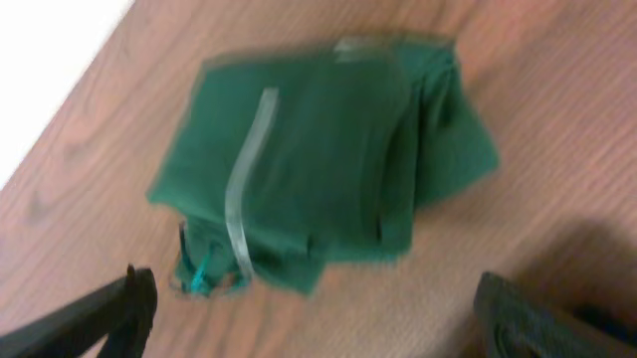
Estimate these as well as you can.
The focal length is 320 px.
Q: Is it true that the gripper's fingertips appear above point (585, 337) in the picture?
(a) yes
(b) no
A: (a)
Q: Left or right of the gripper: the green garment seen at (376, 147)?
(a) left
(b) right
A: (b)
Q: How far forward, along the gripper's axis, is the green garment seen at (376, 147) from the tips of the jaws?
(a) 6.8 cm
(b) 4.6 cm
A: (a)
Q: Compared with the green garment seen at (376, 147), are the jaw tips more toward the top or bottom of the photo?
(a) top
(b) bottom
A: (b)
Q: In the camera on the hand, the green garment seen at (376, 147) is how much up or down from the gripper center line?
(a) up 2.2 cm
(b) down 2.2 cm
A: (a)
